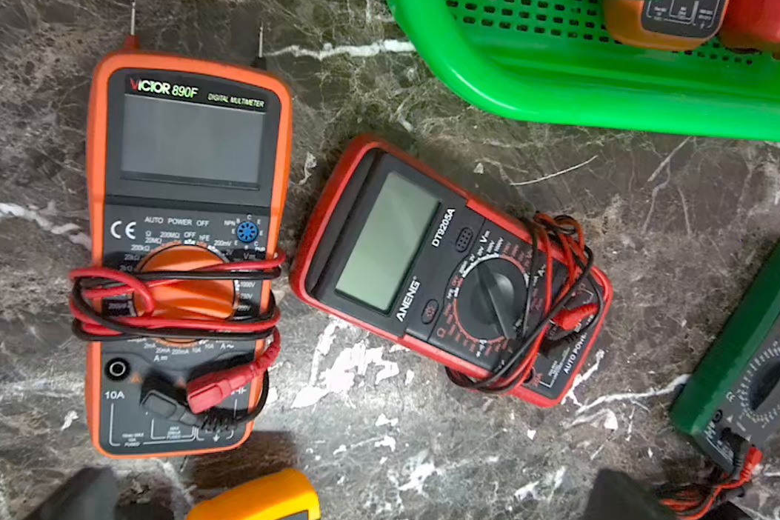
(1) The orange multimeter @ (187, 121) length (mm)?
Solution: Roughly 166 mm.
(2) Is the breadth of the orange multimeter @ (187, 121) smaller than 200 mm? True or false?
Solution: true
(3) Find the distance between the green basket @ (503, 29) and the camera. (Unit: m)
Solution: Roughly 0.278 m.
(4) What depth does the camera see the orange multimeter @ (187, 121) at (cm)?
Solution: Approximately 20.2 cm.
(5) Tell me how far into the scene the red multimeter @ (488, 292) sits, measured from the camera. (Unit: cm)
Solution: Roughly 27.2 cm.
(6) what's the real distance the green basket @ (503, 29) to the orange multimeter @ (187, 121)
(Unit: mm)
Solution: approx 180 mm
